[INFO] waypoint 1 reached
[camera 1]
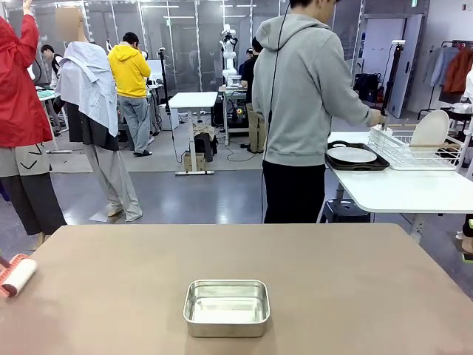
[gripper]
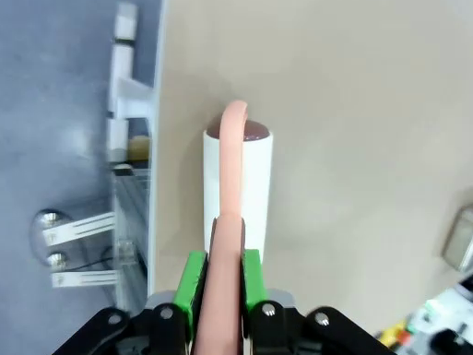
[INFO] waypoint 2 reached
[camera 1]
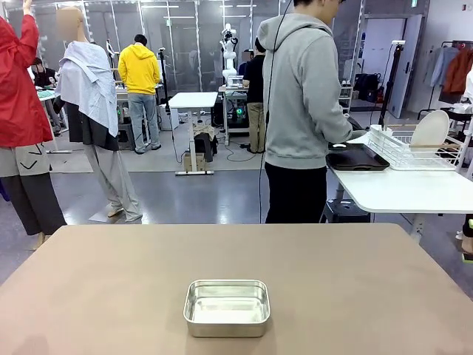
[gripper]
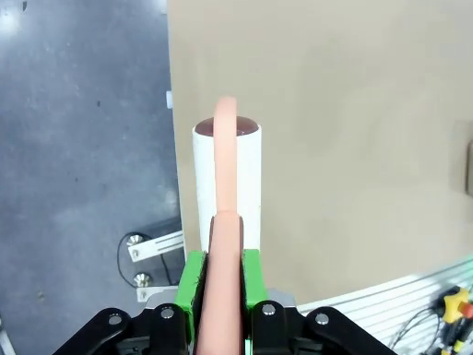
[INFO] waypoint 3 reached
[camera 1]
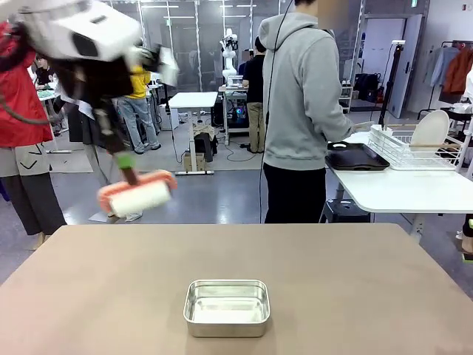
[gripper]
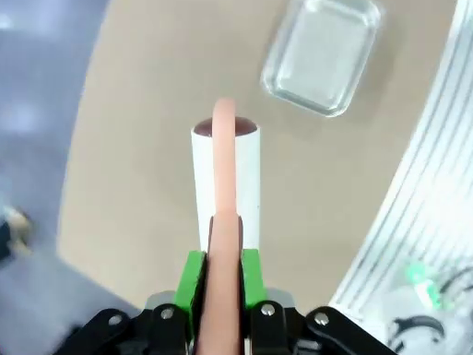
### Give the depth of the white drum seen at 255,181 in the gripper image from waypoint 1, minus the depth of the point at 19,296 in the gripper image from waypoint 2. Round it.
-39 inches.

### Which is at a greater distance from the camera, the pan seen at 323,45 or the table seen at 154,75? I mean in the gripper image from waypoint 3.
The table.

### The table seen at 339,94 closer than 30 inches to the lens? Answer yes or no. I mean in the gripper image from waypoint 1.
Yes.

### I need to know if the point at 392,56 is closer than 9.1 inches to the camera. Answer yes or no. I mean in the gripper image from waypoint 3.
No.

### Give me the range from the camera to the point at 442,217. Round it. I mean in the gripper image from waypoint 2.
Around 21 inches.

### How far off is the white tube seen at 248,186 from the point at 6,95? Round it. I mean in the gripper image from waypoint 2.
Around 51 inches.

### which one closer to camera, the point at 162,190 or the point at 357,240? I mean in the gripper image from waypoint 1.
The point at 162,190.

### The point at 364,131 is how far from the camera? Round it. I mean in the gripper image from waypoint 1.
Around 12 inches.

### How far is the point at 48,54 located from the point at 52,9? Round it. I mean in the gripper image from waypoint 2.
Around 8 inches.

